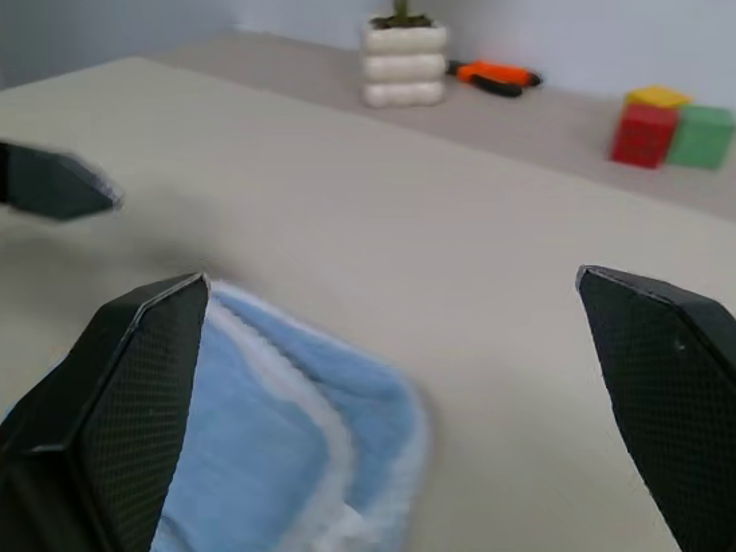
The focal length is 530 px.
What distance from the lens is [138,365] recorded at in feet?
0.223

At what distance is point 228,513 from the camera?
195 millimetres

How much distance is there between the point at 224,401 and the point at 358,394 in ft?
0.199

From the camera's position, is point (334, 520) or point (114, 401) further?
point (334, 520)

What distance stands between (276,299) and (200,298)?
20.7 centimetres

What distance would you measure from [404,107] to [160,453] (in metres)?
0.538

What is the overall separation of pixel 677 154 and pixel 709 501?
0.441 meters

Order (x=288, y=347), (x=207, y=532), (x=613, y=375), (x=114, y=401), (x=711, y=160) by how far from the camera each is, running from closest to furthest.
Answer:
(x=114, y=401), (x=613, y=375), (x=207, y=532), (x=288, y=347), (x=711, y=160)

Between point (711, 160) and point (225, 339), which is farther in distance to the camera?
point (711, 160)

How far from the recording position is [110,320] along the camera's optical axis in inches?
2.76

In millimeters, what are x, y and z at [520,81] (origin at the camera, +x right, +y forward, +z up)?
(172, 597, 219)

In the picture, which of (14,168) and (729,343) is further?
(14,168)

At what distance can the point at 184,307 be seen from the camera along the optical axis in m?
0.088

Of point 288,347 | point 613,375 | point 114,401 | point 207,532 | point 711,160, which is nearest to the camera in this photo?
point 114,401

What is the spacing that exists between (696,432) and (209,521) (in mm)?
173

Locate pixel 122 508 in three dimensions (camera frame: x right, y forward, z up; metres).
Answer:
(-0.030, 0.063, -0.028)

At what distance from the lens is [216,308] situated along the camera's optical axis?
0.297 meters

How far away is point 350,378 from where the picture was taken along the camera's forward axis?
0.252m

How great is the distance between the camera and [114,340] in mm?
66

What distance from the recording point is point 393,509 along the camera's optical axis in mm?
199

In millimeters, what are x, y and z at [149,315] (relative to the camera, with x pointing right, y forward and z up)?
(-30, 73, -6)

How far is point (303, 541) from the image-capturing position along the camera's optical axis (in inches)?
7.51

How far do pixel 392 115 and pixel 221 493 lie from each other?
17.01 inches
